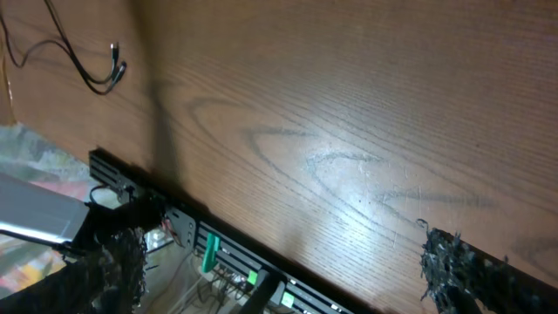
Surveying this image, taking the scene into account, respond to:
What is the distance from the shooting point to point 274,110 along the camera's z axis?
0.369m

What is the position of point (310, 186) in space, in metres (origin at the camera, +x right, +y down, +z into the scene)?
(0.046, 0.041, 0.375)

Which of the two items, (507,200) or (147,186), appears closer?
(507,200)

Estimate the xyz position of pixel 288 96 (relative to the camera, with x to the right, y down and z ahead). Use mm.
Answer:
(15, -74, 355)

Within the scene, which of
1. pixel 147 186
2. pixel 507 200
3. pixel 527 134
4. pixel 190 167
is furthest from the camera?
pixel 147 186

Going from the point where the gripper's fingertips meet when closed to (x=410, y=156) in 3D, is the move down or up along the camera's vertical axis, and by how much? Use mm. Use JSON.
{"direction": "up", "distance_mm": 34}

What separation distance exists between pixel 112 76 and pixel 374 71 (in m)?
0.448

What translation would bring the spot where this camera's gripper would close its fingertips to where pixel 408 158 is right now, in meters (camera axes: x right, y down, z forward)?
(0.145, -0.032, 0.213)

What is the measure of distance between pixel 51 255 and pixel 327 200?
3.770 ft

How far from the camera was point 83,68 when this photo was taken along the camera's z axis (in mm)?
538

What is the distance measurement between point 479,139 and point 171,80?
411mm

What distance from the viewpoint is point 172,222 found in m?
0.493

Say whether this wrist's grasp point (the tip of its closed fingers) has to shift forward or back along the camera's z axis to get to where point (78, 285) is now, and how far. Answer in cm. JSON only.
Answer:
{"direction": "back", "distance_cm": 2.7}

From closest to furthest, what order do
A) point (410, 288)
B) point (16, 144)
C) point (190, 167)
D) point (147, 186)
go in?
point (410, 288) → point (190, 167) → point (147, 186) → point (16, 144)

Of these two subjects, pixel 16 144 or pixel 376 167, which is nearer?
pixel 376 167

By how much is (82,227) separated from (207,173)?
184 mm

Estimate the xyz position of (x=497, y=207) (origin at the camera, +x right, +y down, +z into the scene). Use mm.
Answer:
(222, 52, 281)

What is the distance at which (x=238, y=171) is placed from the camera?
427 mm

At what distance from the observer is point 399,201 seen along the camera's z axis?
326 mm

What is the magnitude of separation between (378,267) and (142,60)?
46.9 cm

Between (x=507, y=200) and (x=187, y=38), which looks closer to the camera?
(x=507, y=200)

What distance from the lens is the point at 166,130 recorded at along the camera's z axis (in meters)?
0.476

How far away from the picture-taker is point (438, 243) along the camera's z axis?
8.3cm

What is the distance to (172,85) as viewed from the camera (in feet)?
1.453

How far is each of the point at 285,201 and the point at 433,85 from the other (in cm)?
23.1

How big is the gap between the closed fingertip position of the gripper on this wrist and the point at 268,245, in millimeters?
361

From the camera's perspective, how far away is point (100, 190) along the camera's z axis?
0.571 metres
